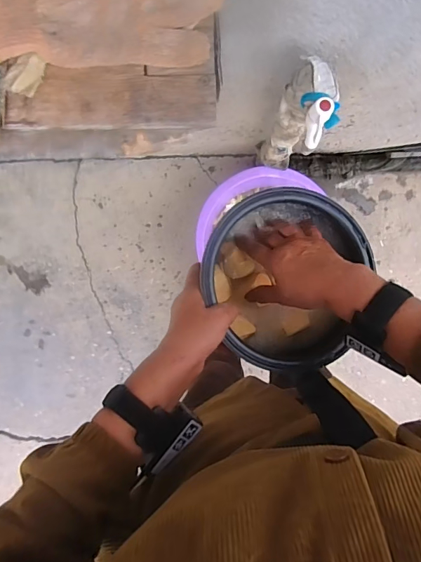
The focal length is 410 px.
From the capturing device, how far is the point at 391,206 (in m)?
1.208

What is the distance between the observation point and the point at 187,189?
1.231 metres

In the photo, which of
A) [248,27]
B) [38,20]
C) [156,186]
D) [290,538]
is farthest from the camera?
[156,186]

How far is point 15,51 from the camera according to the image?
339 mm

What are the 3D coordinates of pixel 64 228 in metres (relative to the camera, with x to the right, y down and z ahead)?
(-0.440, -0.162, 1.246)

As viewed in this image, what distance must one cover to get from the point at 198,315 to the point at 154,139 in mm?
174

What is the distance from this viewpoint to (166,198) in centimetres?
123.6

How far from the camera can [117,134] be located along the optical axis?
367 mm

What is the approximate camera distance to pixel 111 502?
0.343 m

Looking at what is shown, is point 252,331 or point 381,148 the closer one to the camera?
point 252,331

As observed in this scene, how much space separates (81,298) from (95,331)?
110 millimetres

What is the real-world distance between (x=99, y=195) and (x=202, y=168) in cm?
31.9

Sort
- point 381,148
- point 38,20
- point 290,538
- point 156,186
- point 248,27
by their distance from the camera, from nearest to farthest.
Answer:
point 290,538, point 38,20, point 248,27, point 381,148, point 156,186

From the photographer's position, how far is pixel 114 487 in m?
0.347

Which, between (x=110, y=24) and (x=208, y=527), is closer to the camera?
(x=208, y=527)

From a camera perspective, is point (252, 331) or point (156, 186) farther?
point (156, 186)

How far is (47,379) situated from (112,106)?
115.0 cm

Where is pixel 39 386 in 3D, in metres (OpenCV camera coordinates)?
(-0.530, 0.322, 1.320)

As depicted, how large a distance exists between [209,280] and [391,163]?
92.6 centimetres

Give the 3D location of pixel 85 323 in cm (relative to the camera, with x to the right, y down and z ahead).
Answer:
(-38.1, 12.6, 127.6)

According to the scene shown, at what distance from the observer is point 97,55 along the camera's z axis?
343 mm

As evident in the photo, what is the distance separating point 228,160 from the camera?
3.960 ft

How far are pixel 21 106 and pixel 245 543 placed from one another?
36.4cm
